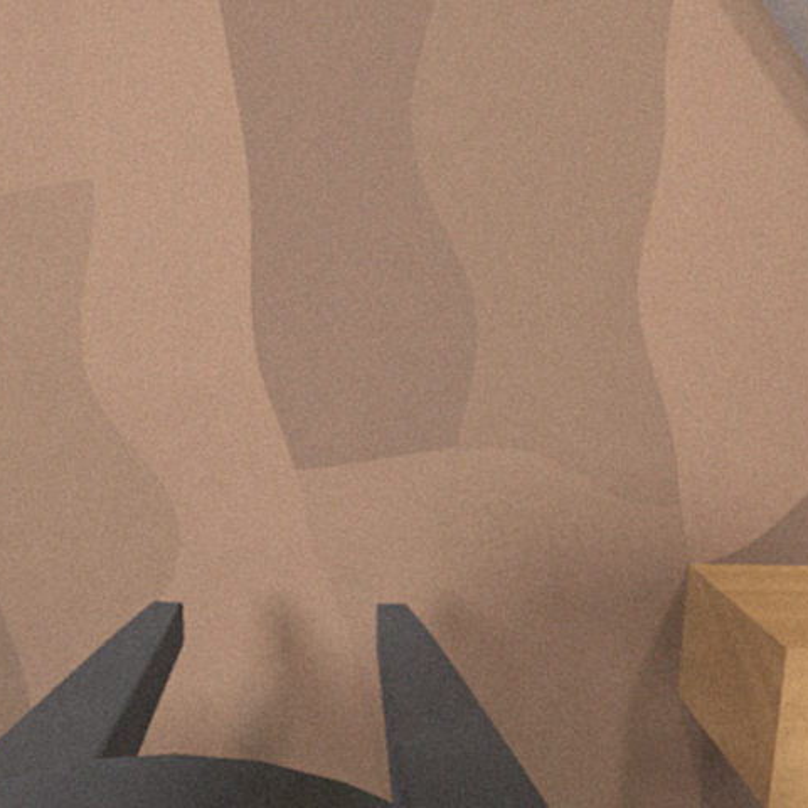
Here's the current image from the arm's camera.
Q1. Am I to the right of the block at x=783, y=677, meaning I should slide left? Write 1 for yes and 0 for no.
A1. 0

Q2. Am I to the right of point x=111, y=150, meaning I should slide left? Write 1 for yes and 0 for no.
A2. 1

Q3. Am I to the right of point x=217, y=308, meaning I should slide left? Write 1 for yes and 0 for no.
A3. 1

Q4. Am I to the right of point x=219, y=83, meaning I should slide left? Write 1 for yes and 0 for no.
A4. 1

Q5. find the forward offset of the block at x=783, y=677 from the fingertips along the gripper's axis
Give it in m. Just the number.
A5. 0.010

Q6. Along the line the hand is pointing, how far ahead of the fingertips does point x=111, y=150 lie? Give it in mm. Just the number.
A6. 57

